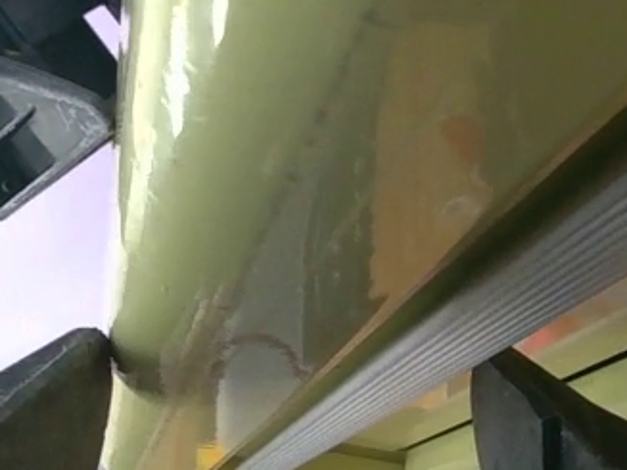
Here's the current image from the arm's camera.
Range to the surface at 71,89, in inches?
The surface at 71,89 sits about 11 inches away.
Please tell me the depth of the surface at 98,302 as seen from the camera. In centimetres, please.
Maybe 91 centimetres.
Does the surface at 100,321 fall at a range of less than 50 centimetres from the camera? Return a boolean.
False
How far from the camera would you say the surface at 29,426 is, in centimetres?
I'd estimate 11 centimetres.
